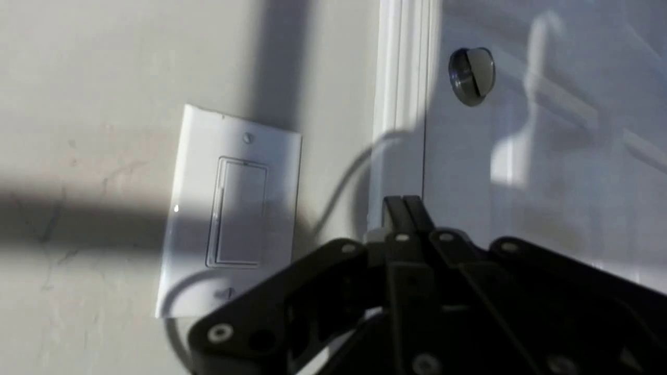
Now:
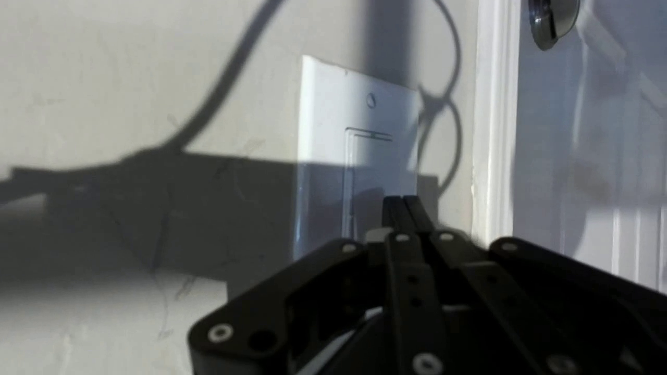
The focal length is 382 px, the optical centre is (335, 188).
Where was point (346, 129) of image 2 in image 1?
[219, 157]
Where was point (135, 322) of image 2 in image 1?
[24, 274]
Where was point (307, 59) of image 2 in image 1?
[187, 107]
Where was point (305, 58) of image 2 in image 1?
[186, 106]
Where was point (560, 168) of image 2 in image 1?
[500, 212]
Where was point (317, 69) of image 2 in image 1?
[195, 113]
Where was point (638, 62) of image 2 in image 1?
[619, 119]
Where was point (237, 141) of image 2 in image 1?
[123, 161]
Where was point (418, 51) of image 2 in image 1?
[304, 104]
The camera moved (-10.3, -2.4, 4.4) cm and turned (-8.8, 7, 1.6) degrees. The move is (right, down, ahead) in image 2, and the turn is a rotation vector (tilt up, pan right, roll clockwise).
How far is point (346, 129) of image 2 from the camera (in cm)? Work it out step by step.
Match in image 1: (219, 157)
Lens distortion: small
With the camera's turn undone = (219, 157) rotated by (8.8, -7, -1.6) degrees = (160, 98)
Shift in x = 160 - 346 = -186 px
Pixels from centre = 160 - 335 = -175 px
Depth = (focal length × move right - pixels from centre × move ahead) / shift = (382 × (-10.3) - (-175) × 4.4) / (-186) = (-3934.6 - (-770)) / (-186) = -3164.6 / (-186) = 17.0 cm
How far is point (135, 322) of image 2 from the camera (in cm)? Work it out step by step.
Match in image 1: (24, 274)
Lens distortion: small
With the camera's turn undone = (24, 274) rotated by (8.8, -7, -1.6) degrees = (-51, 230)
Shift in x = -51 - 135 = -186 px
Pixels from centre = -51 - 335 = -386 px
Depth = (focal length × move right - pixels from centre × move ahead) / shift = (382 × (-10.3) - (-386) × 4.4) / (-186) = (-3934.6 - (-1698.4)) / (-186) = -2236.2 / (-186) = 12.0 cm
